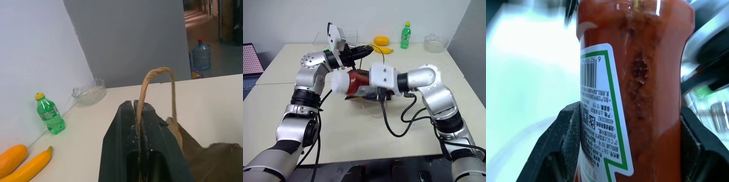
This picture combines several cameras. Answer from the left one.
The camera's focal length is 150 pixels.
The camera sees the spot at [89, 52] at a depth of 803mm.
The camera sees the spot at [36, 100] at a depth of 493mm.
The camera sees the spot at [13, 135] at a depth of 471mm.
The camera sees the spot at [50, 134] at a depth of 550mm.
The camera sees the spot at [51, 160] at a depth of 423mm.
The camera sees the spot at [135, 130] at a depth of 65mm.
